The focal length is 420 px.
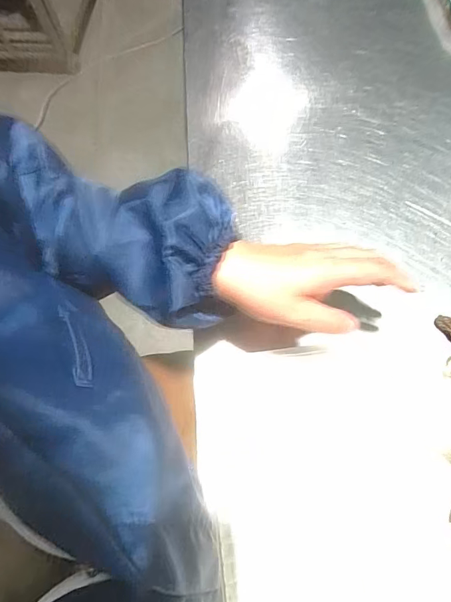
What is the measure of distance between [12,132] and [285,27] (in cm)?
48.4

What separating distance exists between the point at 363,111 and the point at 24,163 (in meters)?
0.434

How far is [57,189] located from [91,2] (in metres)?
2.127

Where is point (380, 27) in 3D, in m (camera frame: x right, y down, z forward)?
(0.244, -0.426, 0.629)

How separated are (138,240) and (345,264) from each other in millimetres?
166

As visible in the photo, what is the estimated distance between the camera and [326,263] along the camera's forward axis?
0.330 meters

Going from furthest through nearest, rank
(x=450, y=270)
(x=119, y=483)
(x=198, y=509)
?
(x=450, y=270), (x=198, y=509), (x=119, y=483)

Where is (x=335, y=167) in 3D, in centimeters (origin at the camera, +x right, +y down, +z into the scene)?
(14.4, -17.3, 52.7)

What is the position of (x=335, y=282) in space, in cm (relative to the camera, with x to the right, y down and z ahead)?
(9.0, -1.5, 32.8)

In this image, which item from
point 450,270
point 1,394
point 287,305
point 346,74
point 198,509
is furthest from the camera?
point 346,74

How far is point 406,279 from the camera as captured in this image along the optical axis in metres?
0.334

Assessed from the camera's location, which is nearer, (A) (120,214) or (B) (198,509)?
(B) (198,509)

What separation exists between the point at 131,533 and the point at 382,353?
1.117ft

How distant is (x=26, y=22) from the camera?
1851 millimetres

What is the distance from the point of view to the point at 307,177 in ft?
1.709

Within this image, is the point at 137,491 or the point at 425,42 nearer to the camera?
the point at 137,491

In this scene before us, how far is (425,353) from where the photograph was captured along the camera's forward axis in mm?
449

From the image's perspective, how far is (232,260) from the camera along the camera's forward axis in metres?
0.336

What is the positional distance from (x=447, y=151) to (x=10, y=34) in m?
1.762

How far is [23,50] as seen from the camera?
169.4 cm

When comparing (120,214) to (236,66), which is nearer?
(120,214)

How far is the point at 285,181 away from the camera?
51.9 centimetres

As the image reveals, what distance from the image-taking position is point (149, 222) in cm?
33.2
